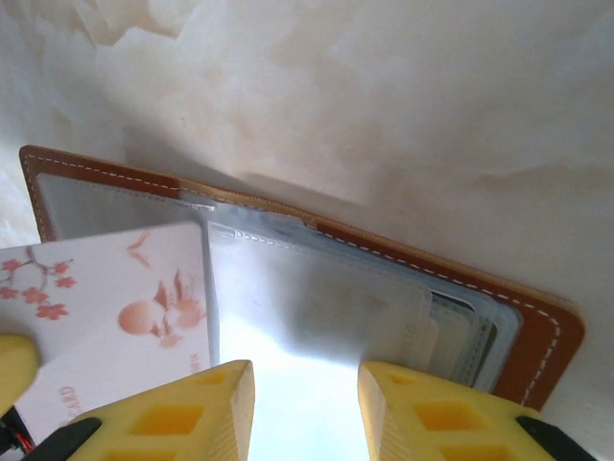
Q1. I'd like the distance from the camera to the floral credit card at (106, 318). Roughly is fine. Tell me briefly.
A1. About 99 millimetres.

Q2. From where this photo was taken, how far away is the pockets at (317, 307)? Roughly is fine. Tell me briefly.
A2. Close to 92 millimetres.

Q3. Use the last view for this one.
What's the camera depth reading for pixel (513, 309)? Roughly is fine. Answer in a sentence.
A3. The depth is 74 millimetres.

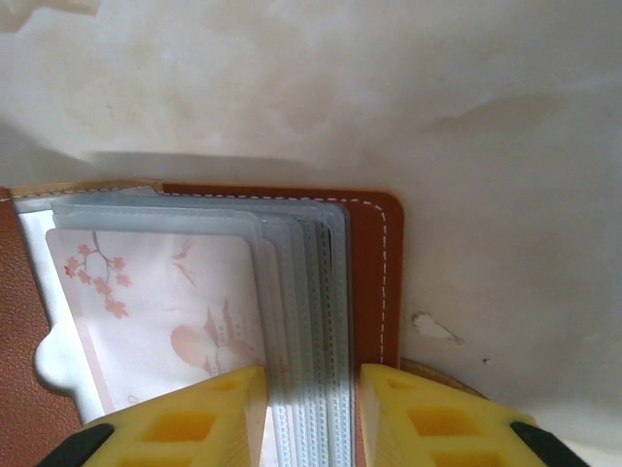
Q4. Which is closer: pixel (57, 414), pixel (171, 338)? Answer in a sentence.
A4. Pixel (171, 338) is closer to the camera.

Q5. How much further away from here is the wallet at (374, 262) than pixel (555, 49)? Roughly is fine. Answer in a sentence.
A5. The wallet at (374, 262) is farther by 21 millimetres.

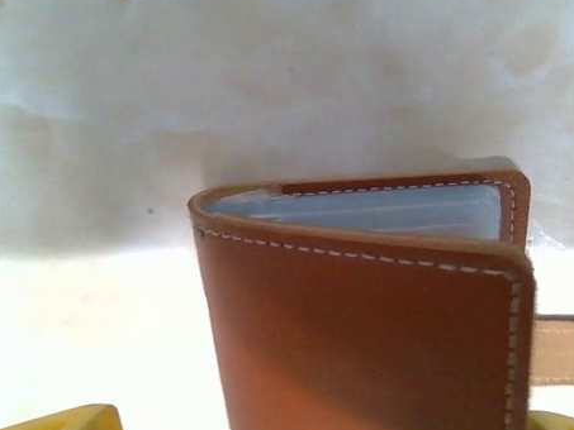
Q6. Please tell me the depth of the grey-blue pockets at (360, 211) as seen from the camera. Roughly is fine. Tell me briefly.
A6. Estimated at 114 millimetres.

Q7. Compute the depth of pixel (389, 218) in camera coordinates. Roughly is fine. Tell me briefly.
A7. Roughly 114 millimetres.

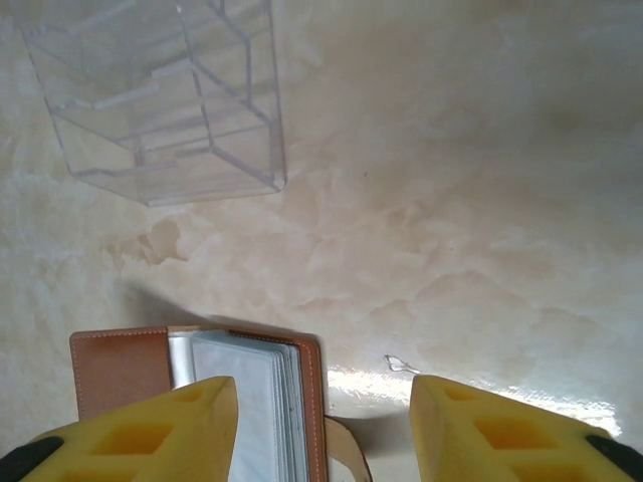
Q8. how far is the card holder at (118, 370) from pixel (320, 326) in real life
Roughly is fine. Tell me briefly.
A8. Best guess: 128 millimetres.

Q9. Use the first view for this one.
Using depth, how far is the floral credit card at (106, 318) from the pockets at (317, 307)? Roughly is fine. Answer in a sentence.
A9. It comes to 56 millimetres.

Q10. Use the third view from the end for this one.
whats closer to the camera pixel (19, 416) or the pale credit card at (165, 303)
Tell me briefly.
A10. Looks like the pale credit card at (165, 303).

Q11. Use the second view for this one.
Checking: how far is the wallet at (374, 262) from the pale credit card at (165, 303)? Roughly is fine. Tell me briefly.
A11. Roughly 52 millimetres in a straight line.

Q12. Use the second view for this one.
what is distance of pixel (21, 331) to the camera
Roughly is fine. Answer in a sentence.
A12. It's roughly 109 millimetres from the lens.

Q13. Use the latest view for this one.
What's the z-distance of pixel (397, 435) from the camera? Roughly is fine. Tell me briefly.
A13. Roughly 186 millimetres.

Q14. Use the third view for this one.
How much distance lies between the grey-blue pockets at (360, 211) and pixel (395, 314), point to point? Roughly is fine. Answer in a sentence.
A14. That's roughly 41 millimetres.

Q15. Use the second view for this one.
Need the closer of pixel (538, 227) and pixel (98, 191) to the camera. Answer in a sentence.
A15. It looks like pixel (538, 227) is nearer.

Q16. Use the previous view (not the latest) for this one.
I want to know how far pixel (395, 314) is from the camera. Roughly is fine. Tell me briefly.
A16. Estimated at 77 millimetres.

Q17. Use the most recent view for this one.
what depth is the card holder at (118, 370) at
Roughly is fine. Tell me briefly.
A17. 232 millimetres from the camera.

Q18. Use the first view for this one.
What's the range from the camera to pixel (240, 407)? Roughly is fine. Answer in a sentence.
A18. It's about 79 millimetres away.

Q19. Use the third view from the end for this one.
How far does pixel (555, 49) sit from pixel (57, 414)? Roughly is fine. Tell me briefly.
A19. 159 millimetres

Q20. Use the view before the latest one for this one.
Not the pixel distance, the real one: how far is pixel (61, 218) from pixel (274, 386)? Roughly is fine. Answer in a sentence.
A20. They're about 70 millimetres apart.

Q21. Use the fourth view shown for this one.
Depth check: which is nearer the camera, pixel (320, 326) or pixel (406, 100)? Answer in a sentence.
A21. The nearer one is pixel (406, 100).

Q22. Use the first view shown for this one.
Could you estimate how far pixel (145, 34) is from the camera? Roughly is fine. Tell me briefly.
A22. Roughly 99 millimetres from the viewpoint.

